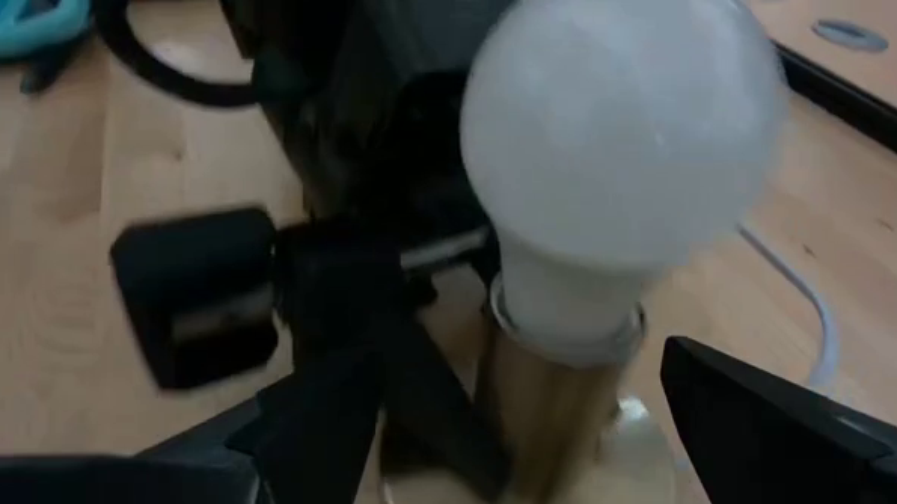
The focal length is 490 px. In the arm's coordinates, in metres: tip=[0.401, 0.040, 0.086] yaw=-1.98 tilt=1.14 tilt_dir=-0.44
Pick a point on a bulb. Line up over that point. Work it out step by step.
Bulb: pixel (621, 136)
Where the gripper would land: (492, 493)
Offset right in the image: about 0.009 m
Offset up in the image: about 0.004 m
Image right, in the arm's axes = (cos(yaw), sin(yaw)) = (cos(-1.98), sin(-1.98)) = (-0.398, -0.917)
Image up, in the arm's axes = (-sin(yaw), cos(yaw)) = (0.917, -0.398)
Move = offset right * image right + offset up * image up = 0.009 * (-0.398, -0.917) + 0.004 * (0.917, -0.398) = (0.000, -0.010) m
Goal = tip + move = (0.401, 0.040) + (0.000, -0.010) = (0.401, 0.030) m
Distance to move = sqrt(0.000^2 + (-0.010)^2) = 0.010 m
Lined up before moving (within 0.02 m)? 0.010 < 0.02, so yes
